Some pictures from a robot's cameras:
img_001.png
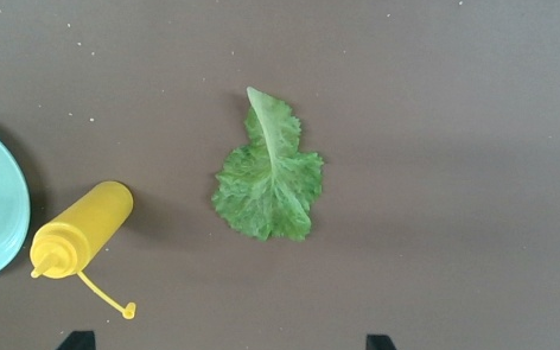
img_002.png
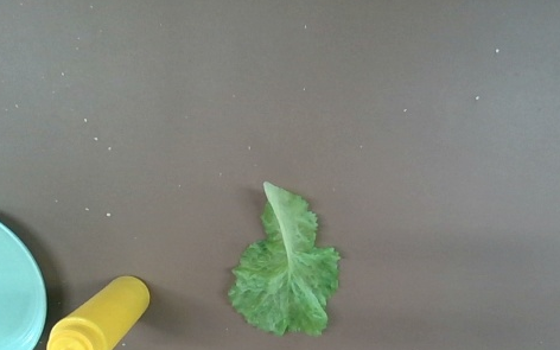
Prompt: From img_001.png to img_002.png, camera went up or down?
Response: up

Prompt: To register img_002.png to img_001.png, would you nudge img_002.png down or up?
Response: up

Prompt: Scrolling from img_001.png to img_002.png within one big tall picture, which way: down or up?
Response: up

